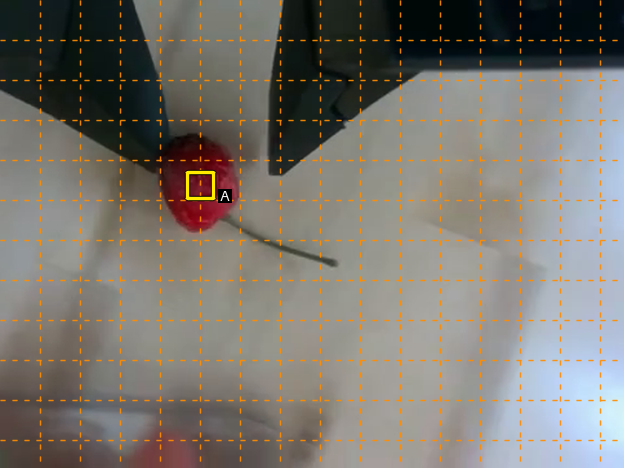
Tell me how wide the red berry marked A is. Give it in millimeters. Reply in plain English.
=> roughly 17 millimeters
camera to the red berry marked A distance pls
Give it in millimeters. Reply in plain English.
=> It's roughly 93 millimeters from the lens.
